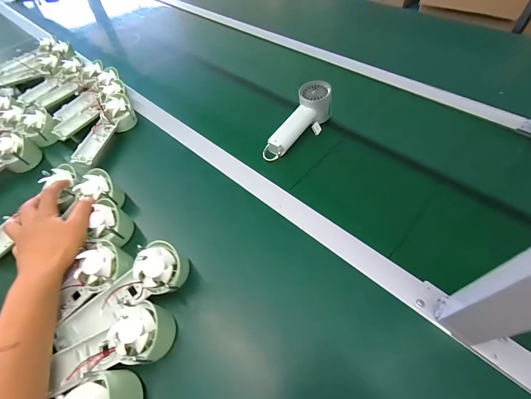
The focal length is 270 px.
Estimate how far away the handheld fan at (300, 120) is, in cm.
53.9
